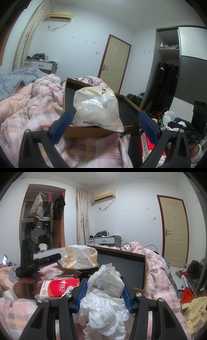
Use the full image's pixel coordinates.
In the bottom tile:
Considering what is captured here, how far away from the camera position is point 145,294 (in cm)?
18.7

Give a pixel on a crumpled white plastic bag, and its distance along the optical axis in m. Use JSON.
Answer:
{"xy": [104, 296], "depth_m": 0.093}

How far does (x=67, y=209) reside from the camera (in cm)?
155.8

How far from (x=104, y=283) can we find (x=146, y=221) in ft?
7.420

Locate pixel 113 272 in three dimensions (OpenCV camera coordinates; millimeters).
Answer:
(15, 16, 108)

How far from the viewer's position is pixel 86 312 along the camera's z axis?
70 mm

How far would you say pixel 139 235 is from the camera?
1927 millimetres

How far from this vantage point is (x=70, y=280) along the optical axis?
141 mm

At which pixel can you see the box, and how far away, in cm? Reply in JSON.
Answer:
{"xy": [122, 262], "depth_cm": 32.4}

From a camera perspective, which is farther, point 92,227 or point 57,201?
point 92,227

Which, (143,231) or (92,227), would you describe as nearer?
(143,231)

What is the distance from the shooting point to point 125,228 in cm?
206.5

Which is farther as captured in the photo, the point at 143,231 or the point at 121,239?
the point at 121,239

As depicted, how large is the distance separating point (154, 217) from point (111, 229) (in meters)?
1.323

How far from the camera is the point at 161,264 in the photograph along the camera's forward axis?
431 mm

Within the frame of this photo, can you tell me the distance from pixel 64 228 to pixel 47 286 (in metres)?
1.903

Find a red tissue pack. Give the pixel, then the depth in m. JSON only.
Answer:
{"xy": [58, 287], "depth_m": 0.123}

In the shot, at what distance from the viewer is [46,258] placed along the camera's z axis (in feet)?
0.539

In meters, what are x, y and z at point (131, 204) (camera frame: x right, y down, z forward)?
(0.819, -1.602, 1.732)

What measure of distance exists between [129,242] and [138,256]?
1953mm
